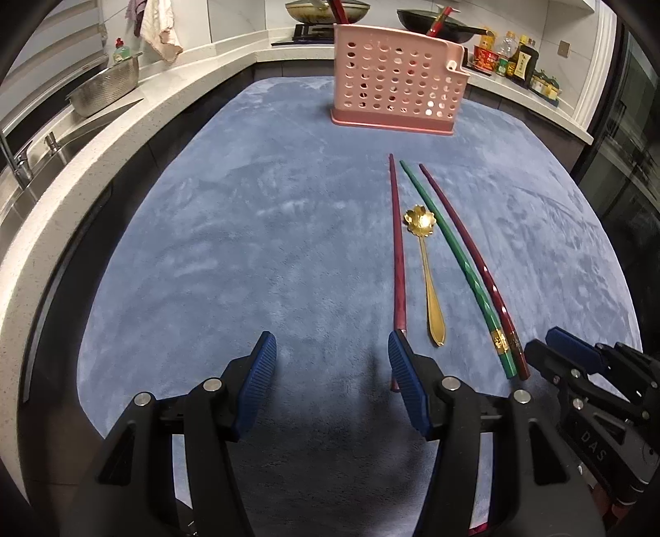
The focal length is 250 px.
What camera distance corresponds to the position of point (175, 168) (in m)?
0.26

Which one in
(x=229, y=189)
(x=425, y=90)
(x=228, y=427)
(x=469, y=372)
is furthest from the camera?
(x=425, y=90)

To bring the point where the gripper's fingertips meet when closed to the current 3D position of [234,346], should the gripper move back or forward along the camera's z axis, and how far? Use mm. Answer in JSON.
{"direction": "forward", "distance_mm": 22}

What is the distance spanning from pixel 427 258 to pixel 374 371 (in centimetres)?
9.9

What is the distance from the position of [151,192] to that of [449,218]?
331 millimetres

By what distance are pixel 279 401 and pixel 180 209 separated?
0.20m

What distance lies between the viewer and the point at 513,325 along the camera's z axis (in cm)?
16.1

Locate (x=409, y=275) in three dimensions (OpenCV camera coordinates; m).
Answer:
(0.059, 0.005, 0.184)

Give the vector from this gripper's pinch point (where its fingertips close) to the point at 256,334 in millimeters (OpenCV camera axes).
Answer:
(-48, 9, 27)

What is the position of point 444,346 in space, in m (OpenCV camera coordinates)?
(0.077, 0.053, 0.154)

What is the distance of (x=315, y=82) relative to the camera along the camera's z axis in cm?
42.7

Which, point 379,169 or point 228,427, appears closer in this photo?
point 228,427

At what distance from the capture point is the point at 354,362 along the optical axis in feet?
0.49

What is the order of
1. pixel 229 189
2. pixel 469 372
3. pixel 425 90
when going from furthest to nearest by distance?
pixel 425 90, pixel 229 189, pixel 469 372

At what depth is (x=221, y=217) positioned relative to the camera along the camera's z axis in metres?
0.21

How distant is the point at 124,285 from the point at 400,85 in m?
0.38

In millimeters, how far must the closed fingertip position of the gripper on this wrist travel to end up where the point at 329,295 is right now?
46

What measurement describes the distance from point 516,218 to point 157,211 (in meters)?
0.39

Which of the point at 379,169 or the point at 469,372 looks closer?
the point at 469,372

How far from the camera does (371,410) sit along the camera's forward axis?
0.13 meters

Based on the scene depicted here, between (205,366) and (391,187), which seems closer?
(205,366)

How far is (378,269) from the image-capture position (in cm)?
18.6

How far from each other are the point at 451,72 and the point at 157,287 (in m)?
0.41

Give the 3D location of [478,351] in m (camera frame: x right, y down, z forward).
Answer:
(0.105, 0.059, 0.151)

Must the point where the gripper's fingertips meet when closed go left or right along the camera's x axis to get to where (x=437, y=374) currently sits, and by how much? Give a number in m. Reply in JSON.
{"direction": "right", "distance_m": 0.040}

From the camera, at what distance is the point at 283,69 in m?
0.58

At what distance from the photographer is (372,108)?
28.6cm
